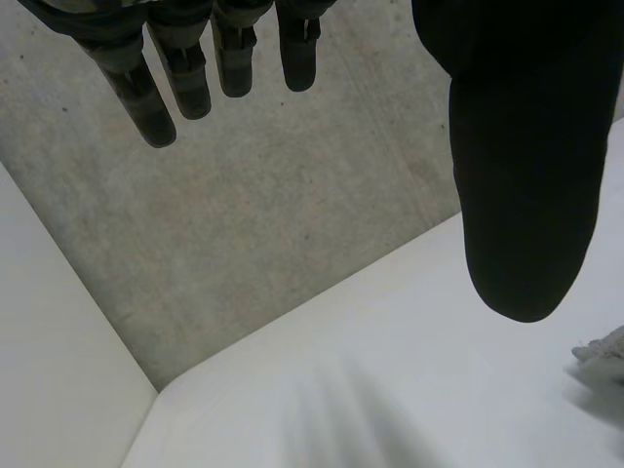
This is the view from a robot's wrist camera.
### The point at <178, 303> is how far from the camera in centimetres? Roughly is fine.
Estimated at 65 centimeters.

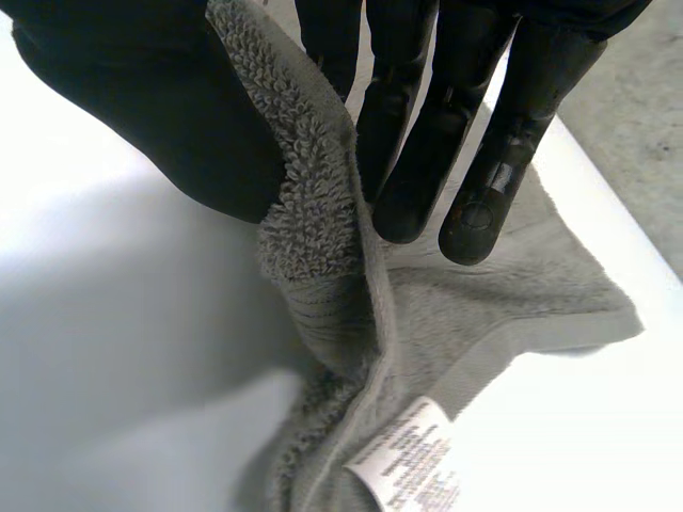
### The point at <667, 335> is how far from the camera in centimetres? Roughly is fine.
Estimated at 43 centimeters.

